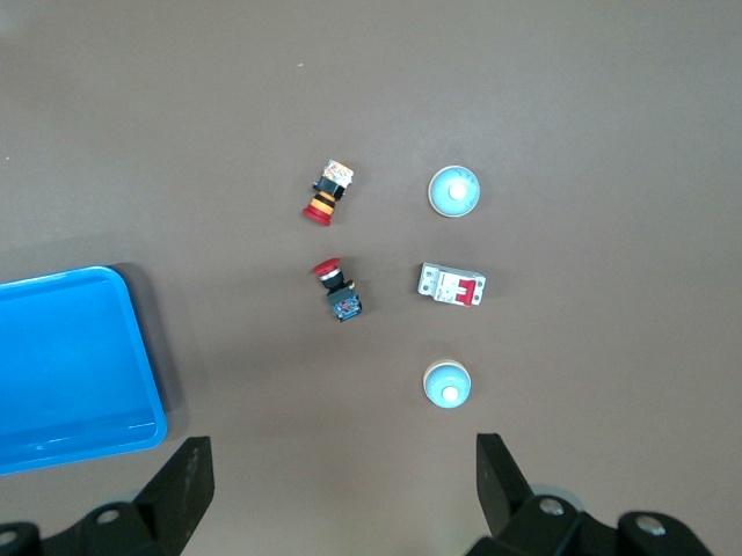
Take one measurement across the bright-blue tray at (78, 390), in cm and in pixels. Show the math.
True span ≈ 26.4 cm
Edges: (52, 274), (85, 459)
Apparent span = √((85 - 52)² + (459 - 274)²) = 188 px
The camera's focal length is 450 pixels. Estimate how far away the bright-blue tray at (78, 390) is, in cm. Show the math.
Depth = focal length · true span / apparent span = 450 · 26.4 / 188 = 63.2 cm
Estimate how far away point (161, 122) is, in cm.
56.9
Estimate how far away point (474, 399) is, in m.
0.62
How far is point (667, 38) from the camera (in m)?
0.53
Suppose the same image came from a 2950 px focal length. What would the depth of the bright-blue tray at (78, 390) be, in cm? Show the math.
Depth = focal length · true span / apparent span = 2950 · 26.4 / 188 = 414.3 cm
